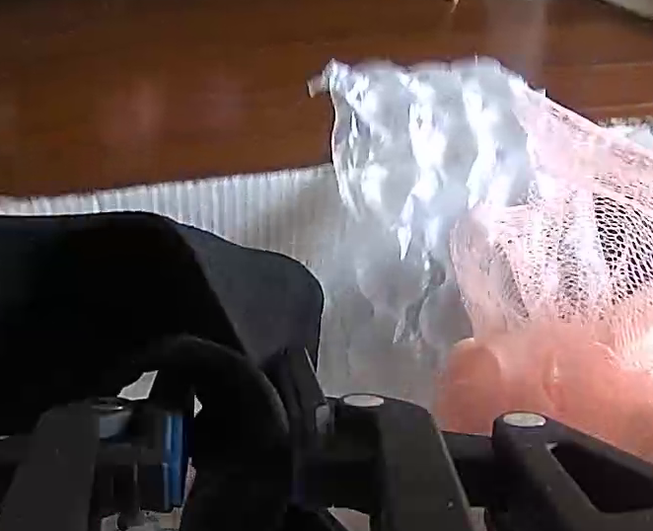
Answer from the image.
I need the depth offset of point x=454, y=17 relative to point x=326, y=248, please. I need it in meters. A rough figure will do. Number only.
1.28
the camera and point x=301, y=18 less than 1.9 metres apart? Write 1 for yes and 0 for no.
1
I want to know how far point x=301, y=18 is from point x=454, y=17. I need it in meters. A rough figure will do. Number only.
0.34
